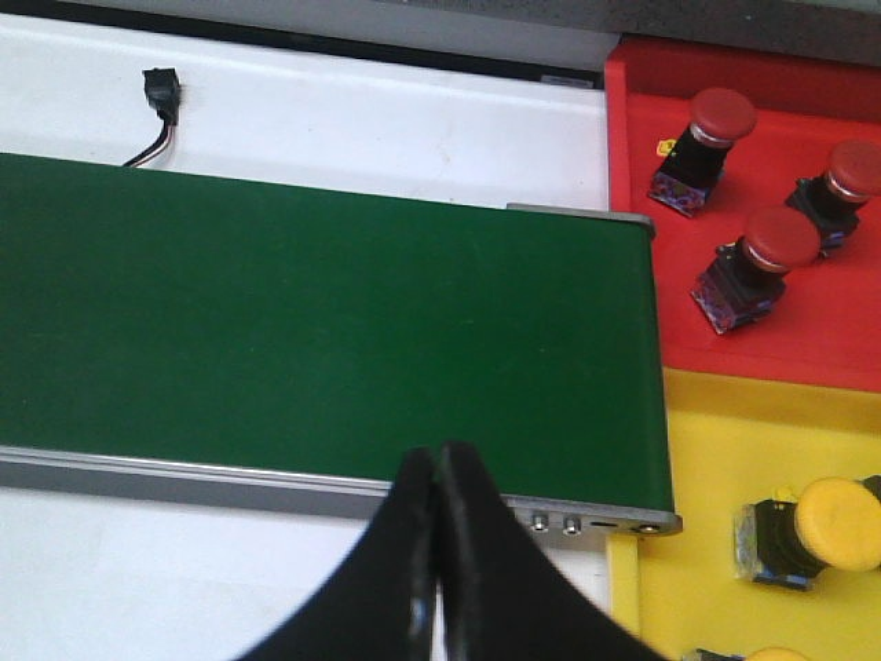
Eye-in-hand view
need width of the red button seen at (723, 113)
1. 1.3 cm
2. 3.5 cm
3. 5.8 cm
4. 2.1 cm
2. 3.5 cm
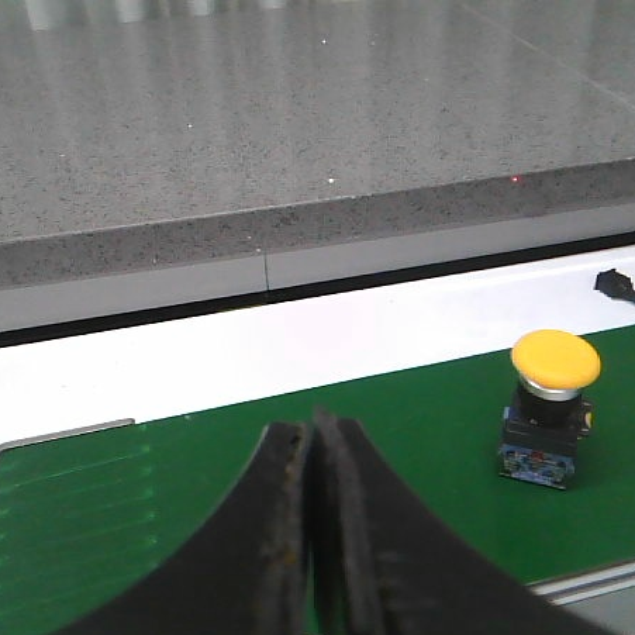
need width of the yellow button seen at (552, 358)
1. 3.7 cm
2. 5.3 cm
1. 3.7 cm
